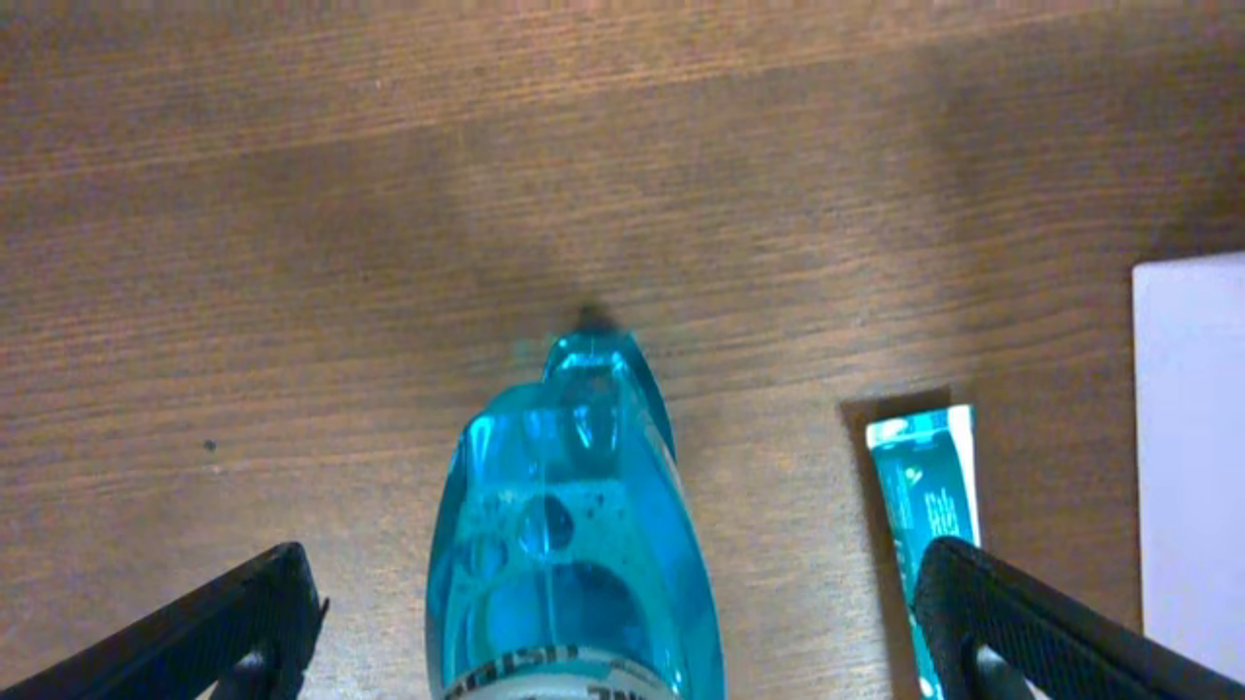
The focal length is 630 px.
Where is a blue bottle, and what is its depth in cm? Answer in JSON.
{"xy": [572, 615], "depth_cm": 6.7}
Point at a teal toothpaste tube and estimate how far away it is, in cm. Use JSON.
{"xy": [919, 444], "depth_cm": 20.0}
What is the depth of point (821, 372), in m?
0.206
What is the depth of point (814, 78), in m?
0.196
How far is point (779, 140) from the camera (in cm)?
19.8
